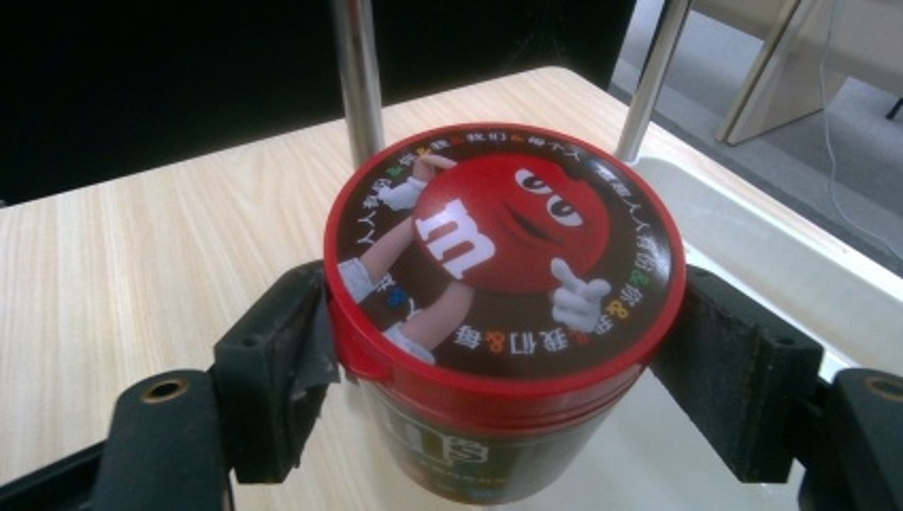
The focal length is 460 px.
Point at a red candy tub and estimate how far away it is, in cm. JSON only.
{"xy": [505, 250], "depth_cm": 8.2}
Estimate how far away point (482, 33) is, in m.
1.07
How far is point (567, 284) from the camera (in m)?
0.08
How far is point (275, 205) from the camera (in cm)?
35.0
